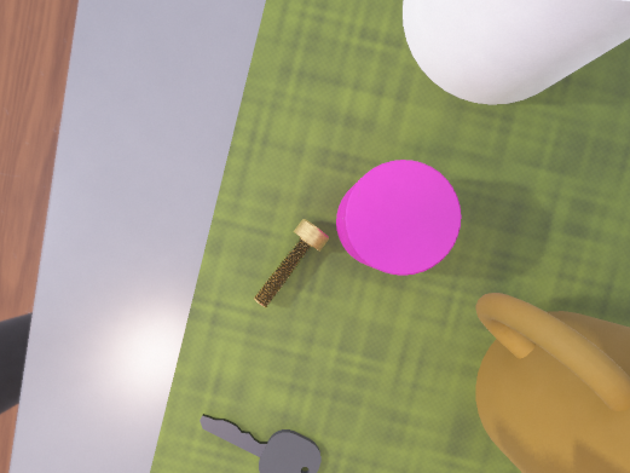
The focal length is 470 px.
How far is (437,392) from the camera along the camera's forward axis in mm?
227

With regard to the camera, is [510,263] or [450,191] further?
[510,263]

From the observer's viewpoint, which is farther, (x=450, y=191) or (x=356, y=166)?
(x=356, y=166)

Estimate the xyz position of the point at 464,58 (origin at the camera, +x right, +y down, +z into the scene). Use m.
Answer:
(0.059, -0.070, 0.193)

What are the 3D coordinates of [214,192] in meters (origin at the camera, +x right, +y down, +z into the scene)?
(-0.048, -0.021, 0.225)

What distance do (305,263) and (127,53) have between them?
0.13 m

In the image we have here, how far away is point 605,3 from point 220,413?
213mm

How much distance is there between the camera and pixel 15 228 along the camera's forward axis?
98.0 centimetres

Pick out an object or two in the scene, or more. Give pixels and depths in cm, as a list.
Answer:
- key (273,454): 22.0 cm
- bolt (292,261): 21.4 cm
- cylinder (399,218): 18.0 cm
- mug (582,430): 14.7 cm

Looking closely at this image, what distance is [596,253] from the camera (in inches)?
9.03

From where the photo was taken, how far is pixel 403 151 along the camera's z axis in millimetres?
227

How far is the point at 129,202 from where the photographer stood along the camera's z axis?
0.22 m

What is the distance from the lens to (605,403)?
0.463 feet

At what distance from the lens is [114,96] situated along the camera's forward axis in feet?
0.73

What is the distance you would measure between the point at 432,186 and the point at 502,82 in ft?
0.19

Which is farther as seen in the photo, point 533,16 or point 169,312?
point 169,312

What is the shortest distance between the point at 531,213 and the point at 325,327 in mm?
111

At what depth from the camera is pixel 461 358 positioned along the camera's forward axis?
8.94 inches
